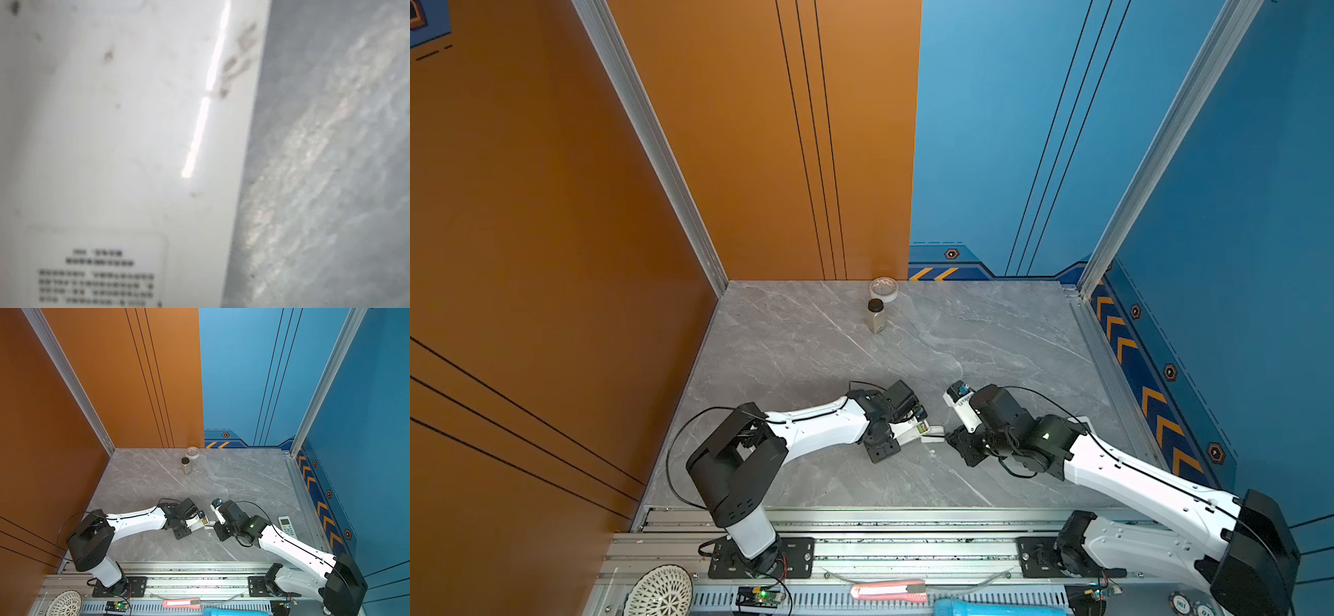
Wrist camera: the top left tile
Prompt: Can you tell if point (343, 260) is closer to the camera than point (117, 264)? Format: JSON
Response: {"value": false}

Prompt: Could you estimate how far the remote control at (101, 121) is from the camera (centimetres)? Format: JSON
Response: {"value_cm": 6.2}

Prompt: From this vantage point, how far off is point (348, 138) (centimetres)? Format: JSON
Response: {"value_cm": 9.7}

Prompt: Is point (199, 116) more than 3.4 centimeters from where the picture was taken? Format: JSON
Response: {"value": true}

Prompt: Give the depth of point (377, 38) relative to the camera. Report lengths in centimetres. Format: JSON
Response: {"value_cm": 9.2}

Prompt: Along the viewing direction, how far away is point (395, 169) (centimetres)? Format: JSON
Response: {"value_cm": 10.1}

